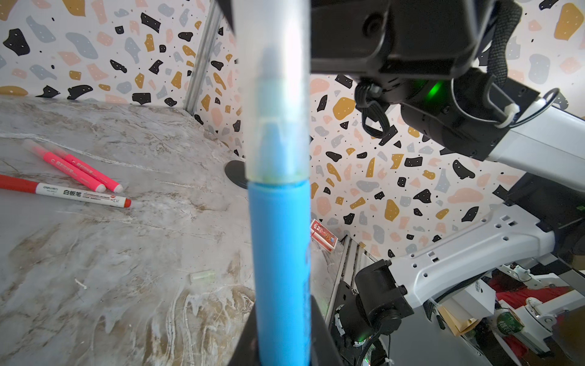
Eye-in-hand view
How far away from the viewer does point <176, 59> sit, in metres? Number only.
0.641
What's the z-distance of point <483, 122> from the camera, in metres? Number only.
0.168
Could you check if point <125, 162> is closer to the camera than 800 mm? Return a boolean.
True
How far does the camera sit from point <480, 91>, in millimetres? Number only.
165
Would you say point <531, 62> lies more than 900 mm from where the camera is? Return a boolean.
False
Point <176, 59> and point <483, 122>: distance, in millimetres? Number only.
771
